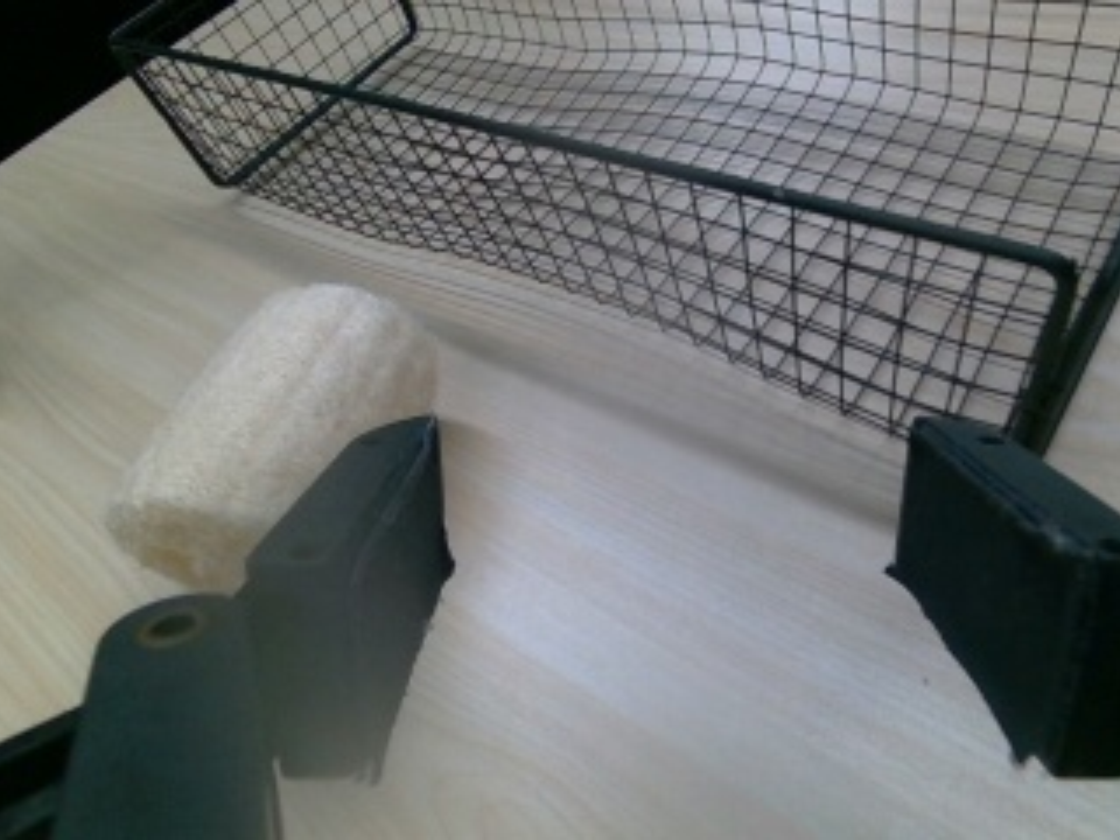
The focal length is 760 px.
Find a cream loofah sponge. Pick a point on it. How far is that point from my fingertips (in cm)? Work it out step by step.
Where the fingertips would meet: at (668, 463), depth ≈ 11.2 cm
Cream loofah sponge: at (316, 376), depth ≈ 19.3 cm
Ahead = object depth − fingertip depth = 19.3 − 11.2 = 8.1 cm
Right of the fingertips ≈ -8.3 cm
Down from the fingertips ≈ -1.7 cm
Straight-line distance = √(ahead² + right² + down²) = √(8.1² + (-8.3)² + (-1.7)²) = 11.7 cm
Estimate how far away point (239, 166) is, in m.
0.37
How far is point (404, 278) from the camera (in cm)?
29.9
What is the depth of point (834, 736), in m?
0.17
